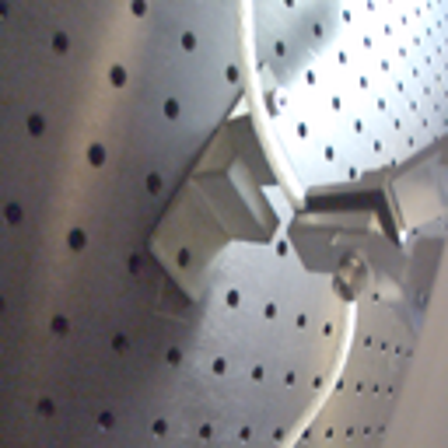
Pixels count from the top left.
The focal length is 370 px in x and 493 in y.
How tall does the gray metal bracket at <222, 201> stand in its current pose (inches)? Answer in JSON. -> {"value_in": 1.1}
